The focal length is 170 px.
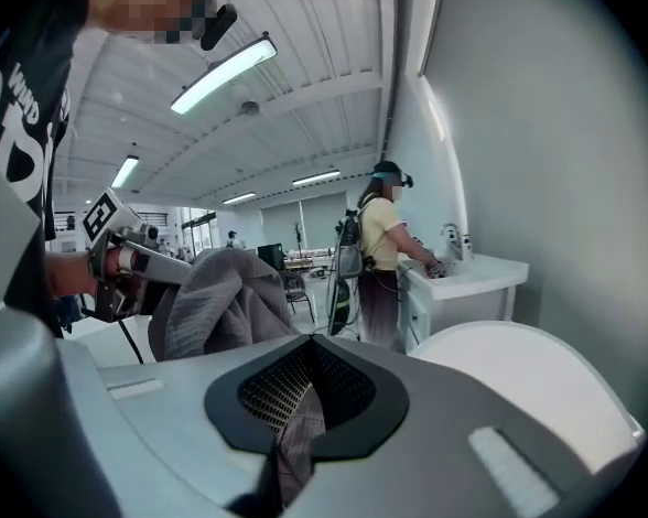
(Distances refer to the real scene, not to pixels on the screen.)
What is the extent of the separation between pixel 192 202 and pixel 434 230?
17.860ft

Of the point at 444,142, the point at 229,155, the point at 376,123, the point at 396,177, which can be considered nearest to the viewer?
the point at 396,177

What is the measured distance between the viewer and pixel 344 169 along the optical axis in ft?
12.68

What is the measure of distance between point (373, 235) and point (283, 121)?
92.75 inches

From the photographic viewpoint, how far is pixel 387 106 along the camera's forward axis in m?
1.63

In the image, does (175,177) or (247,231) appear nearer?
(175,177)

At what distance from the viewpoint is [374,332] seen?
1.05m

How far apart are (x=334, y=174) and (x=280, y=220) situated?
6.023 ft

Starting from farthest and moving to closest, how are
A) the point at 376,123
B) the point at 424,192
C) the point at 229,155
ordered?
the point at 229,155 > the point at 376,123 > the point at 424,192

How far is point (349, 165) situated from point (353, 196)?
78.7 centimetres

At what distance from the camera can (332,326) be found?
100.4cm

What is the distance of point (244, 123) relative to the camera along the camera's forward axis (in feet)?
5.46

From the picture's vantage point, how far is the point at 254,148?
2.53 metres

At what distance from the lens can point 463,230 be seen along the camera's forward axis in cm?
113.6

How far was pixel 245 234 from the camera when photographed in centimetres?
432.3

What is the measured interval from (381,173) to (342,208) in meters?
3.34

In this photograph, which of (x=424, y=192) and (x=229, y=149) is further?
(x=229, y=149)

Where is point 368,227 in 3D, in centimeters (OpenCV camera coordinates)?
(26.1, -18.2, 94.4)

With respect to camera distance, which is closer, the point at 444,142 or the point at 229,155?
the point at 444,142

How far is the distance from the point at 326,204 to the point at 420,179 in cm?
283.3

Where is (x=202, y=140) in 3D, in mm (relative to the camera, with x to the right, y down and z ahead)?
(-1861, -1827, 1840)

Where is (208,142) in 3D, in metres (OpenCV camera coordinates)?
(-1.734, -1.767, 1.866)

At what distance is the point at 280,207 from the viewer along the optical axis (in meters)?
4.24
